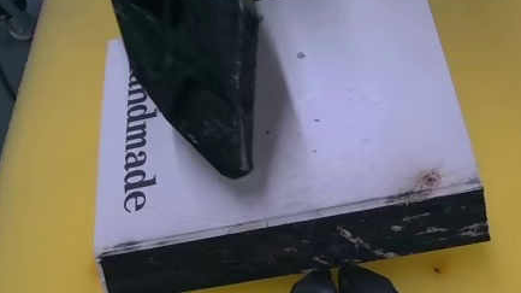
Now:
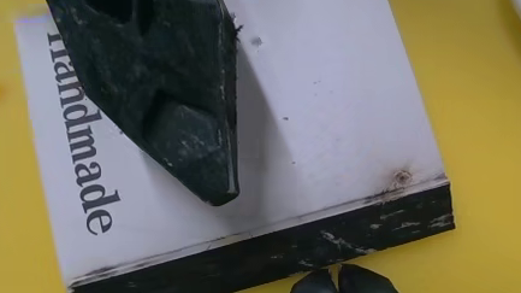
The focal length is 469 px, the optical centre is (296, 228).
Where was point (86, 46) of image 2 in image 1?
moved
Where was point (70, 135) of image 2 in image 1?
moved
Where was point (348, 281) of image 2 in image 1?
on the gripper
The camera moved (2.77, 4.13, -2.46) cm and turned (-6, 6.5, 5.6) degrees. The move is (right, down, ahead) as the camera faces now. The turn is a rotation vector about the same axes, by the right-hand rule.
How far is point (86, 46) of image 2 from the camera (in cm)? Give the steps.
In image 1: it moved, so can't triangulate
Depth ≈ 7.9 cm
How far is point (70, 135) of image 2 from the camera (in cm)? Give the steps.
In image 1: it moved, so can't triangulate
Depth ≈ 10.2 cm
